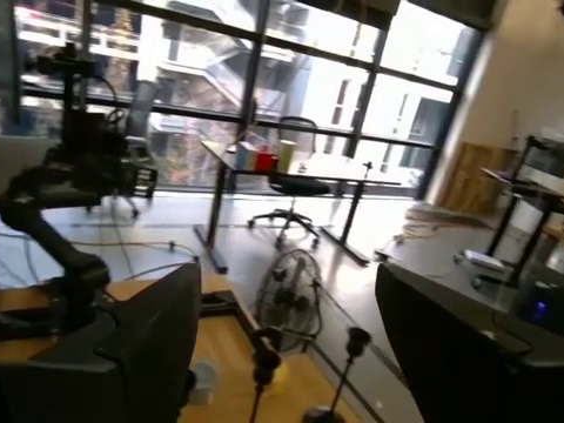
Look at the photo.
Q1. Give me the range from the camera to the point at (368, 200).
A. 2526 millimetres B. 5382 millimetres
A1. B

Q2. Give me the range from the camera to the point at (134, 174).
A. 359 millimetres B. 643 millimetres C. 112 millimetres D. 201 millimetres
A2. B

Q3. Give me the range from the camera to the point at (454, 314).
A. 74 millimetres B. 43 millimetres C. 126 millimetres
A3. A

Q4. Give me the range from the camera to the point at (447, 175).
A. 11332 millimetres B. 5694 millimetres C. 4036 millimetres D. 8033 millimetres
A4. B

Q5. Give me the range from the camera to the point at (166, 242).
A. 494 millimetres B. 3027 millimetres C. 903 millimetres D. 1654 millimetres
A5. B

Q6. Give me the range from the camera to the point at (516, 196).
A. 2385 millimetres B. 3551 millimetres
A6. B

